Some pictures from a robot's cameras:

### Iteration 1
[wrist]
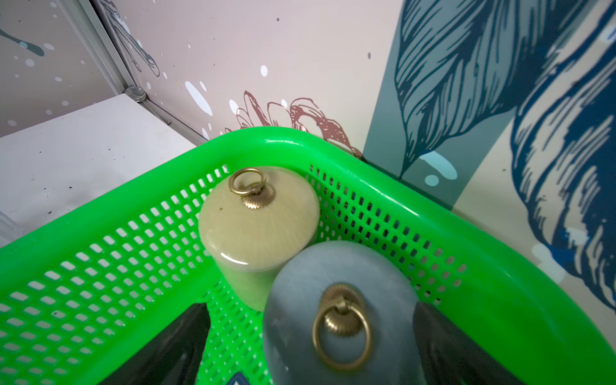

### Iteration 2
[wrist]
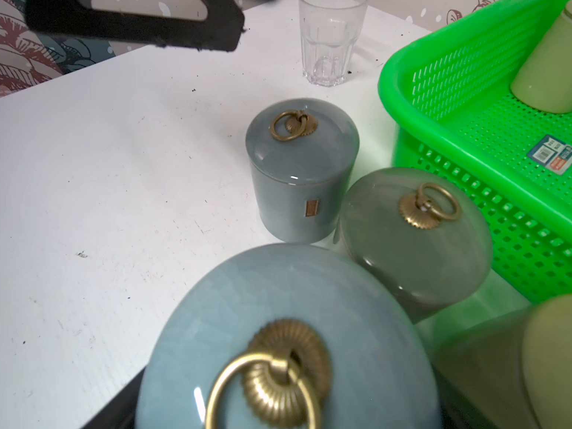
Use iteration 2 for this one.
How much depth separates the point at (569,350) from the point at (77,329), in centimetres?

The gap is 9.3 cm.

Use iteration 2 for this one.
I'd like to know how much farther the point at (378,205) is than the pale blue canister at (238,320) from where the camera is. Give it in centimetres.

6.9 cm, approximately.

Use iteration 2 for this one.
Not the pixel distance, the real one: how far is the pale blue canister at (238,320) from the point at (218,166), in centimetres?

Just about 23.0 cm.

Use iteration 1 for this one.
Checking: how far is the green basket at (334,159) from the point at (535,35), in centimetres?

It's about 12.2 cm.

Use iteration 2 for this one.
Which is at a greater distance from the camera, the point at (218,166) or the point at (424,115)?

The point at (218,166) lies farther out.

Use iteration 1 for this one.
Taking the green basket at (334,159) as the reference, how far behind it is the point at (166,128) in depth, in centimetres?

19.4 cm more distance.

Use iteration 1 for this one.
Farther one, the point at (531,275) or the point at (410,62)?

The farther one is the point at (410,62).

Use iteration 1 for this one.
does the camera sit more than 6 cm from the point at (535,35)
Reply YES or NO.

YES

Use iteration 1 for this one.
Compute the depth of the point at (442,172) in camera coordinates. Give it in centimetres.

The depth is 16.9 cm.

